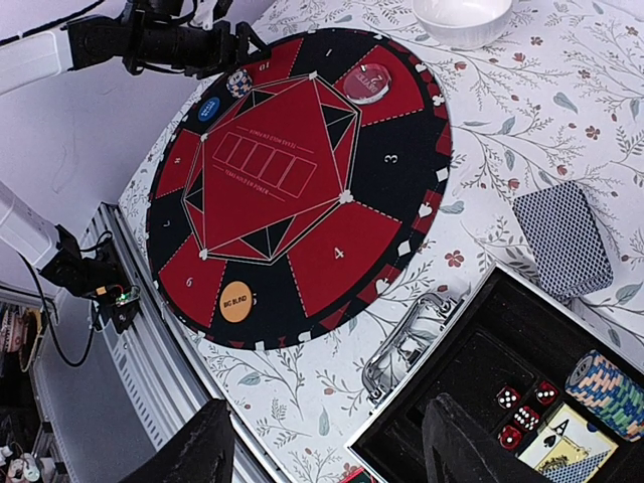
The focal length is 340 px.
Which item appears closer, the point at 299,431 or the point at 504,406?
the point at 504,406

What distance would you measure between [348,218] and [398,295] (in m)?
0.096

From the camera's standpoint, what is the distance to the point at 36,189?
1.711ft

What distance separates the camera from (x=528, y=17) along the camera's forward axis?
0.321 m

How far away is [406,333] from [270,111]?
0.347 m

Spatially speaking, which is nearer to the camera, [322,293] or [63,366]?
[322,293]

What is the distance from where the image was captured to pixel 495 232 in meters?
0.285

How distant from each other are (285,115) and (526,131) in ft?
0.998

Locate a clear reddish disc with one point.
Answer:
(366, 83)

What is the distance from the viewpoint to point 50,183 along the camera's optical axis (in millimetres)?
538

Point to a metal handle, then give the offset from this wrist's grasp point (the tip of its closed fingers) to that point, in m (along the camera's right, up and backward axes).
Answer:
(392,339), offset (0.061, -0.037, -0.202)

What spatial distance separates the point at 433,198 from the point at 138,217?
19.22 inches

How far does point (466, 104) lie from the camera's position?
0.331 meters

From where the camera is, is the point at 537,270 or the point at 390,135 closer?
the point at 537,270

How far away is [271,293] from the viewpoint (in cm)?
37.2

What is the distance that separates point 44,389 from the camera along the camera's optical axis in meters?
0.598

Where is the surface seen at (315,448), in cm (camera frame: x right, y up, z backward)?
(-0.8, -20.9, -30.0)

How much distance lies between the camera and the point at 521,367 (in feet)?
0.768

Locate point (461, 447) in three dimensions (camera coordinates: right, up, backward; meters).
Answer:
(0.033, -0.050, -0.067)

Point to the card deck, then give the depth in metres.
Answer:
[561, 239], 0.235 metres
